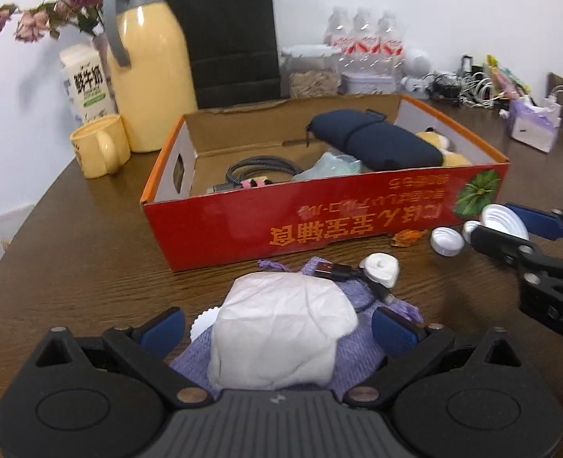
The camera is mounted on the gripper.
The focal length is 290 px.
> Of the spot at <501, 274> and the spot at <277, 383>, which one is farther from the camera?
spot at <501, 274>
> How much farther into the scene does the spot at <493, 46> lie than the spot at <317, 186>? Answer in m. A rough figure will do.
0.40
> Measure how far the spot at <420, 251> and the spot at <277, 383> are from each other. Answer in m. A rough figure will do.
0.18
